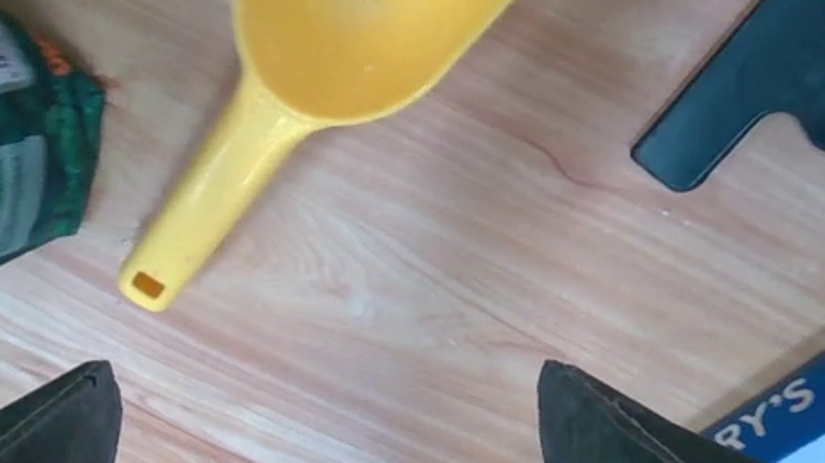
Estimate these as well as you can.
[INFO] the black clip at x=815, y=42 left-right relation to gripper: right
[INFO] fingertips to the black clip at x=815, y=42 along approach axis: 9.5 cm
